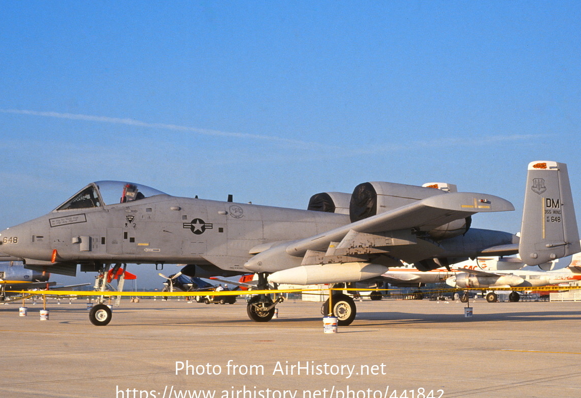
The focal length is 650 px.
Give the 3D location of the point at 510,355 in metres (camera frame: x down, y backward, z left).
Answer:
(2.25, -9.36, -3.17)

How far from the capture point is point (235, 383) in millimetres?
6635

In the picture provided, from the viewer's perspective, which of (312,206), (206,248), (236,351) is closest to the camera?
(236,351)

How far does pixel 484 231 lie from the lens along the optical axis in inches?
753

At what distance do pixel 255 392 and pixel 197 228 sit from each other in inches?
470

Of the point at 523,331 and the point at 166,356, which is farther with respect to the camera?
the point at 523,331

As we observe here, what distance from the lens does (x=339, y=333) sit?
14.4 metres

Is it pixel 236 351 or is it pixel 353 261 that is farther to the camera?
pixel 353 261

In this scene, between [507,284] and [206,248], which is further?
[507,284]

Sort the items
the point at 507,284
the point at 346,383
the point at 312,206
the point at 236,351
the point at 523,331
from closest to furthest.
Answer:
the point at 346,383, the point at 236,351, the point at 523,331, the point at 312,206, the point at 507,284

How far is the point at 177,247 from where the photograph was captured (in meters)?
17.5

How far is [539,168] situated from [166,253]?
10.1 metres

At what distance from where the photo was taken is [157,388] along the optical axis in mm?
6280

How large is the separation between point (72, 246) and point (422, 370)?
11.5 metres

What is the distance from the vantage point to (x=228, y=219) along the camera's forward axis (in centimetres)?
1815

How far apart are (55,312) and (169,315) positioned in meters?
8.28

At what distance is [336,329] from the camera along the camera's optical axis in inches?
561

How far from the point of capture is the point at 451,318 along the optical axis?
74.3 feet

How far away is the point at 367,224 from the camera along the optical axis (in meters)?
15.2

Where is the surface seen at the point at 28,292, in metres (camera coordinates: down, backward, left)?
(3.74, -25.59, 10.43)

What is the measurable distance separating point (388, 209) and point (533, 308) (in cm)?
2233

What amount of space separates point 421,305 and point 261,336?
97.3 feet

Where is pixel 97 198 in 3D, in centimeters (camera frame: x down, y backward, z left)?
(-1, -1719, 517)
